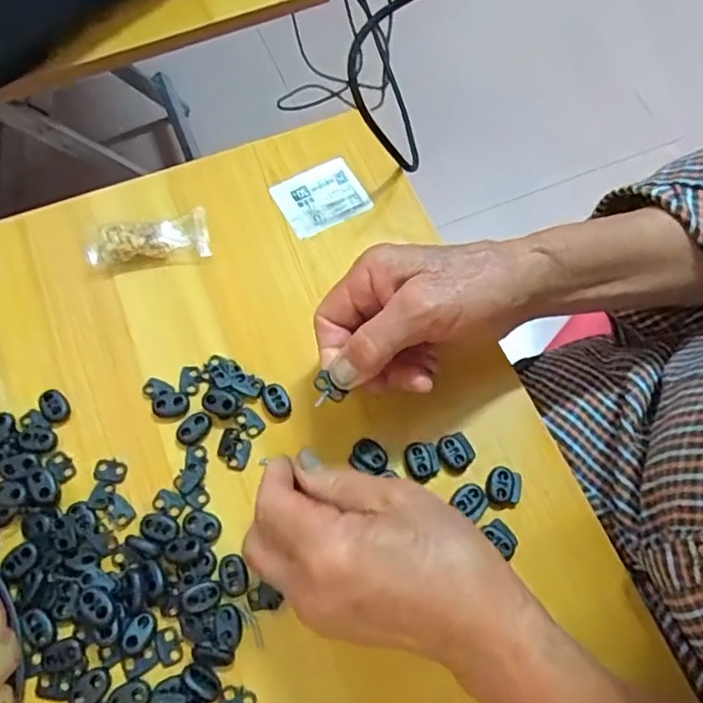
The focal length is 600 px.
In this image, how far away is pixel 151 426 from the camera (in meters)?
0.36

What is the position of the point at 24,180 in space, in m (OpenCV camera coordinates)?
(-0.560, -0.293, 1.032)

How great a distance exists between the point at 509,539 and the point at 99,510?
23.0 cm

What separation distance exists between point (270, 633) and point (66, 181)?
1001mm

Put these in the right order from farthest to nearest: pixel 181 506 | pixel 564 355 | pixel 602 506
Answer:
1. pixel 564 355
2. pixel 602 506
3. pixel 181 506

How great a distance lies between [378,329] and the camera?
297 mm

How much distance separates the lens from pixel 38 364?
14.37 inches

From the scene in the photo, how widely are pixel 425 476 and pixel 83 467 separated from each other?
199 mm

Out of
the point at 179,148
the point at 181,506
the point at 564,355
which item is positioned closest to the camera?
the point at 181,506

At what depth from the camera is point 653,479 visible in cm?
32.9

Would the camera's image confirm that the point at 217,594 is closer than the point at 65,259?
Yes

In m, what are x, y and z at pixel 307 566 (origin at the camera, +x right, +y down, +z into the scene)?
(-0.018, 0.086, 0.241)

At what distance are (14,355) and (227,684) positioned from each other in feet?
0.74

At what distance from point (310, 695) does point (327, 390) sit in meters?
0.16

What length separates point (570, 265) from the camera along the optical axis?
0.32m

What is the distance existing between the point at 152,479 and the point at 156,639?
8.5 centimetres

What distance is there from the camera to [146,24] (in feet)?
1.60

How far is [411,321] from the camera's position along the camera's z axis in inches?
11.45

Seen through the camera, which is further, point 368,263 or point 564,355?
point 564,355

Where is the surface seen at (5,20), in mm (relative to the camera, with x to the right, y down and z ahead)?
(-260, -248, 453)

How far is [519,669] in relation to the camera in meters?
0.24

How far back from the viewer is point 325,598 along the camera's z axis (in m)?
0.24

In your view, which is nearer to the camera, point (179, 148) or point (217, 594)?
point (217, 594)
